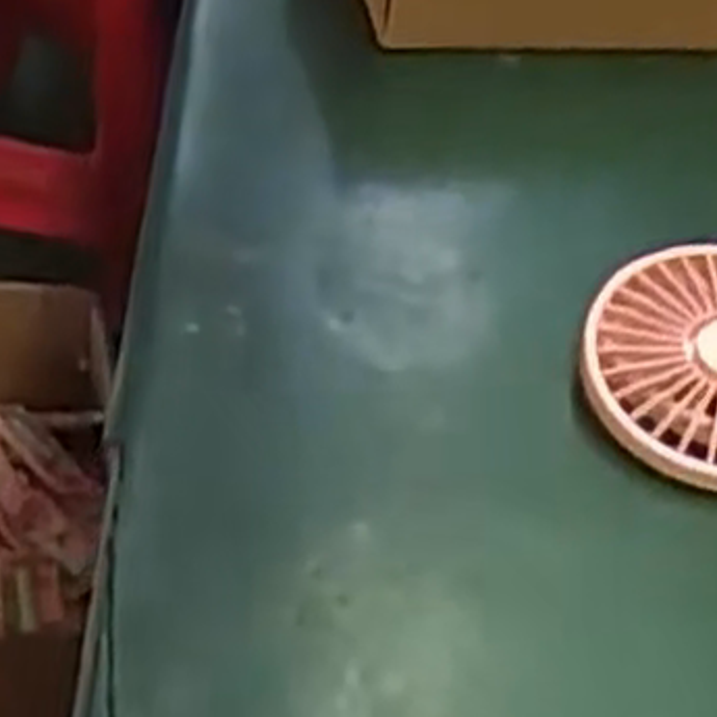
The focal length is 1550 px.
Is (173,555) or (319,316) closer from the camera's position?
(173,555)

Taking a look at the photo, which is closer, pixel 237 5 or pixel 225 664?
pixel 225 664

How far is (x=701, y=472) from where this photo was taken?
0.469 meters

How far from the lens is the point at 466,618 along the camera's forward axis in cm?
44.0

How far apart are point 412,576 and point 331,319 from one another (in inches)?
3.95

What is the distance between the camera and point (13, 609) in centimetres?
106.4

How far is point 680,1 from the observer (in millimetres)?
642

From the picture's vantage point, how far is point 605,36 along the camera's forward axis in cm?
65.0

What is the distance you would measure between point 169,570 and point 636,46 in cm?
33.8

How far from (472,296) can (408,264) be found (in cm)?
2.6

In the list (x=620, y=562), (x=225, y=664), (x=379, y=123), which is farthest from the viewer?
(x=379, y=123)

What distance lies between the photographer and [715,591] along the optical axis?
45.9 centimetres

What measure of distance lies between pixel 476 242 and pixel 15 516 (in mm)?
639

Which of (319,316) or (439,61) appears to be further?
(439,61)

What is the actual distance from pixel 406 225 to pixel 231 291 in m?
0.083

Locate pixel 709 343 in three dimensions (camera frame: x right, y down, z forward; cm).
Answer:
(10.9, -0.5, 48.6)

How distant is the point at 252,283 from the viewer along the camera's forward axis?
511 mm

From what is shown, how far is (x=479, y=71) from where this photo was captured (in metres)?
0.639

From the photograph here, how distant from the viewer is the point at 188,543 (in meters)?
0.439

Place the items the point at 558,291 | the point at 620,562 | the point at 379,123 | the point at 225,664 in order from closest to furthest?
the point at 225,664 → the point at 620,562 → the point at 558,291 → the point at 379,123

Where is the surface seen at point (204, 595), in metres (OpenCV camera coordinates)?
(-0.042, 0.064, 0.424)

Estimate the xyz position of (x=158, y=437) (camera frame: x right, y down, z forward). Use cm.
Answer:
(-6.1, 2.4, 47.2)

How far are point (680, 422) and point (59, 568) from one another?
686 millimetres
